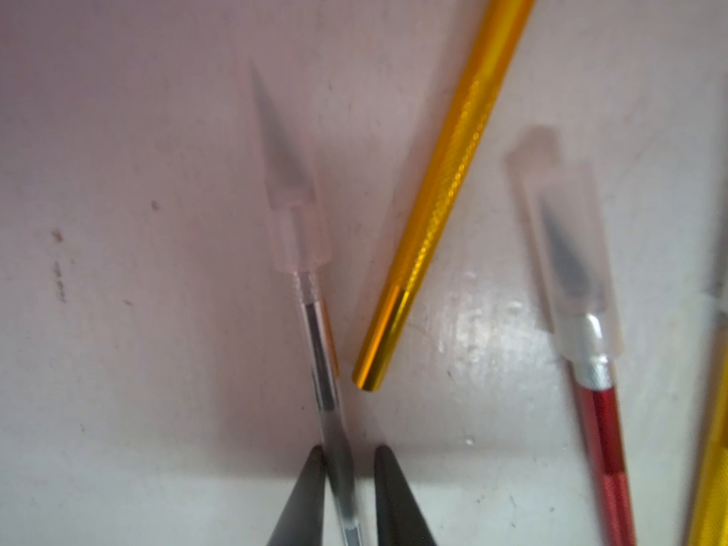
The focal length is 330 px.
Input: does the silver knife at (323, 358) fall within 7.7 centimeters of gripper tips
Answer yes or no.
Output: yes
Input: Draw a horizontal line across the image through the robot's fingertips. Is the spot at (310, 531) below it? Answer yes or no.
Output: yes
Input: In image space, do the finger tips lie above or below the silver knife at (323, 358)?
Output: below
